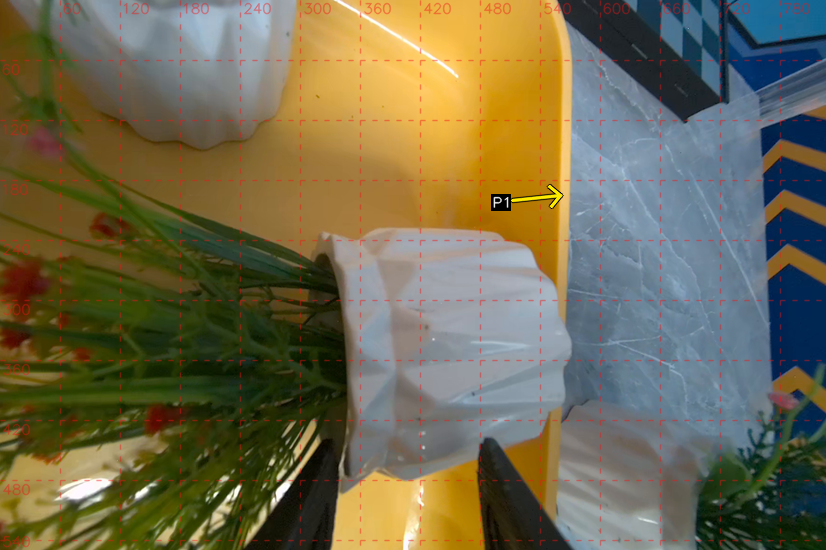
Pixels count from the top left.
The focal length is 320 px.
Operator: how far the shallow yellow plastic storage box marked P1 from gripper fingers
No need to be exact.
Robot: 129 mm
